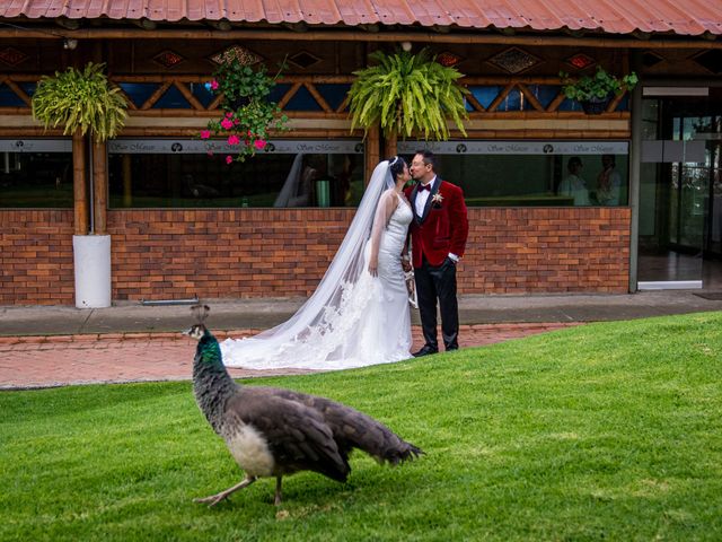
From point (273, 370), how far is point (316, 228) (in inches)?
154

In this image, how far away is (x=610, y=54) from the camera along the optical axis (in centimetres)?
1433

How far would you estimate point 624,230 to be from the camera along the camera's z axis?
47.8ft

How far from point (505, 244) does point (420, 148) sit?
5.38ft

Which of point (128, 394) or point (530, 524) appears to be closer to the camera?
point (530, 524)

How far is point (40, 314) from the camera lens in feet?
43.4

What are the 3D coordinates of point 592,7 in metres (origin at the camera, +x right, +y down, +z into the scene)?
(2.81, -3.19, 13.66)

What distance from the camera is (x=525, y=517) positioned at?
5207 mm

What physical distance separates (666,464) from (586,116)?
910cm

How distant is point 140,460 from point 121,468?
0.19m

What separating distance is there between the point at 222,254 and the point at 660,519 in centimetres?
941

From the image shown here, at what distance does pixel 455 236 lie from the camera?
413 inches

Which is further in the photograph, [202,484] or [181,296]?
[181,296]

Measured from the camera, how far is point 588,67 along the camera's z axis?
1426 centimetres

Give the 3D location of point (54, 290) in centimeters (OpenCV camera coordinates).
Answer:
(-372, 24, 1370)

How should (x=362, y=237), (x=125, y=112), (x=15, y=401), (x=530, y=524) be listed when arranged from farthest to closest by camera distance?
(x=125, y=112)
(x=362, y=237)
(x=15, y=401)
(x=530, y=524)

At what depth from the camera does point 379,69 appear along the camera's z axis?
13.2m

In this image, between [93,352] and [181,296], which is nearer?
[93,352]

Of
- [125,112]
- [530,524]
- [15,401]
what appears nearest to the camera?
[530,524]

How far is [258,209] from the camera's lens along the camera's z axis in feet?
45.6

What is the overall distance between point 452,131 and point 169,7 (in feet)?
12.5

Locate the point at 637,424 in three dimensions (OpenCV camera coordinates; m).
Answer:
(1.63, 0.90, 6.66)

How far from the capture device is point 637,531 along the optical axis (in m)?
4.99
